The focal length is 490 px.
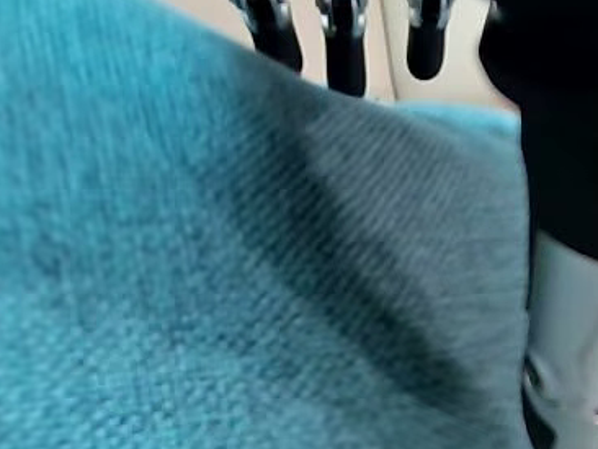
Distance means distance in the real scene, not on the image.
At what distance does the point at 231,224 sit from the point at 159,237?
0.01 m

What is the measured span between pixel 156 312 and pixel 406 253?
0.05m

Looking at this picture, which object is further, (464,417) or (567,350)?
(464,417)

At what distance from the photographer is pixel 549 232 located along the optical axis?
0.229ft

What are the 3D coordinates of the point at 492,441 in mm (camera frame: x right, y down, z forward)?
(41, 45, 103)

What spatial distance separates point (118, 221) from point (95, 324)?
0.02 metres

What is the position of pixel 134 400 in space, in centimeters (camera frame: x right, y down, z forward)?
(-2.7, 2.9, 9.4)

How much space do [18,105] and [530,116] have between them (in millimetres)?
94

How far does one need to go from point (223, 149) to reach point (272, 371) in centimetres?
4.4

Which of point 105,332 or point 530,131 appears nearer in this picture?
point 530,131

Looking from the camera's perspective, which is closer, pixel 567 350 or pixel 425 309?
pixel 567 350

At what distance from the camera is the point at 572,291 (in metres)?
0.07

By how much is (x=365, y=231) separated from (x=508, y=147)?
40mm

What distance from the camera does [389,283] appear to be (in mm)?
107

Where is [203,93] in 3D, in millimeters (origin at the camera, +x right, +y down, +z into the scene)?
(-19, -27, 103)

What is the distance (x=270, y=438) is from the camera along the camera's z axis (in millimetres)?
96

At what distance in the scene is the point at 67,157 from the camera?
103mm

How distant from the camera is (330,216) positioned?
10.7 cm

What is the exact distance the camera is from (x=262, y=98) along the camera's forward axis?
0.11m

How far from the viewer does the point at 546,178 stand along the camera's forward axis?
6.5 centimetres

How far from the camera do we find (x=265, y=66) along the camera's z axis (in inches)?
4.25
